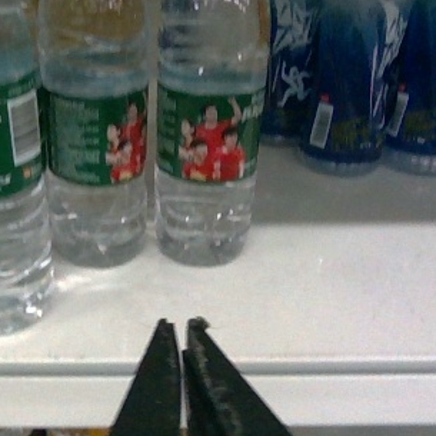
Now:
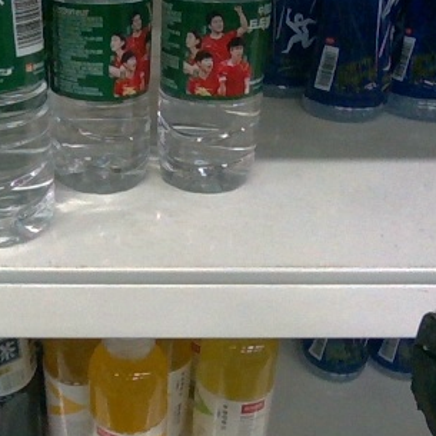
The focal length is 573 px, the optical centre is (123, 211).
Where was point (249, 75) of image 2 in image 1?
[243, 159]
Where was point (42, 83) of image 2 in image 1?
[40, 181]
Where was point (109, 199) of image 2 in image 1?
[107, 275]
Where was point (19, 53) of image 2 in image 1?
[17, 162]
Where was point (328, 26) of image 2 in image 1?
[322, 82]
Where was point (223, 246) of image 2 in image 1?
[218, 331]
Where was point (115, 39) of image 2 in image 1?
[111, 128]
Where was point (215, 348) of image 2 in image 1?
hidden
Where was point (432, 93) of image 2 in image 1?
[426, 149]
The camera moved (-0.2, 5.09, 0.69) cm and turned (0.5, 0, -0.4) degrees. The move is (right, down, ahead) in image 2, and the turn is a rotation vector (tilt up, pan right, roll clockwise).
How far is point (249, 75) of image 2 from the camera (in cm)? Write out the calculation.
Match in image 1: (243, 159)
Lens distortion: small
Without the rotation = (243, 159) rotated by (-0.5, 0, 0.4) degrees = (243, 165)
Shift in y = 165 − 75 = 90 px
Pixels from centre = 165 − 211 = -46 px
Depth = (focal length × move down − pixels from centre × move ahead) ÷ shift = (573 × 5.09 − (-46) × 0.69) ÷ 90 = (2916.57 − (-31.74)) ÷ 90 = 2948.31 ÷ 90 = 32.8 cm
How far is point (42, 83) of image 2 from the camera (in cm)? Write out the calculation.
Match in image 1: (40, 181)
Lens distortion: small
Without the rotation = (40, 181) rotated by (-0.5, 0, 0.4) degrees = (40, 185)
Shift in y = 185 − 83 = 102 px
Pixels from centre = 185 − 211 = -26 px
Depth = (focal length × move down − pixels from centre × move ahead) ÷ shift = (573 × 5.09 − (-26) × 0.69) ÷ 102 = (2916.57 − (-17.94)) ÷ 102 = 2934.51 ÷ 102 = 28.8 cm
